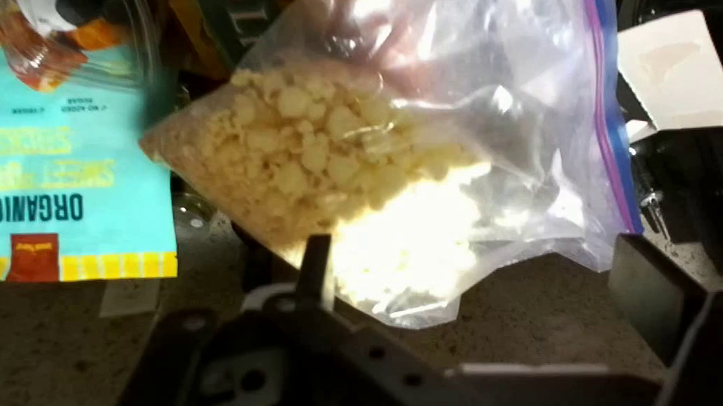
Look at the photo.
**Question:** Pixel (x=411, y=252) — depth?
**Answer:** 276 millimeters

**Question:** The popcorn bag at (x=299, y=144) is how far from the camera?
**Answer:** 241 millimeters

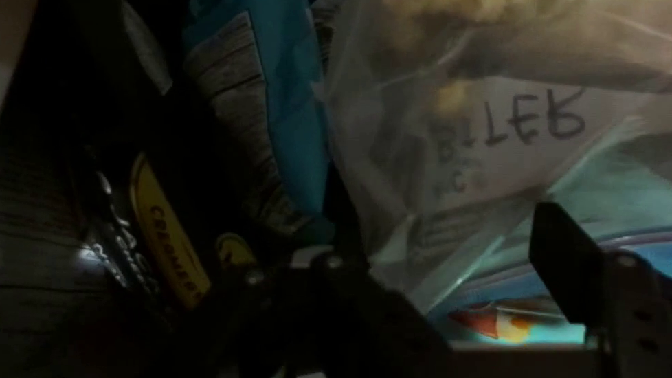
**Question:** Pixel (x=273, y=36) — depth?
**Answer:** 192 millimeters

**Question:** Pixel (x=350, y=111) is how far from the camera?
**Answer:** 183 millimeters

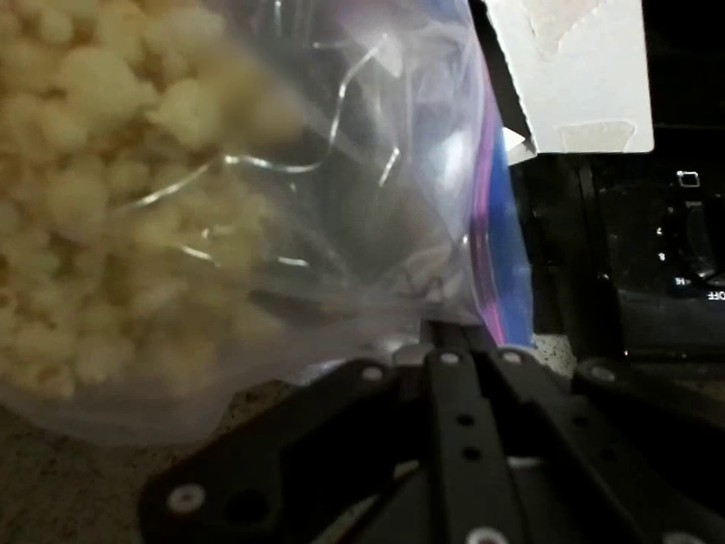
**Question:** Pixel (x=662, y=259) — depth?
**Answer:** 371 millimeters

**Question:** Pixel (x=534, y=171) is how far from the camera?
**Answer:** 489 millimeters

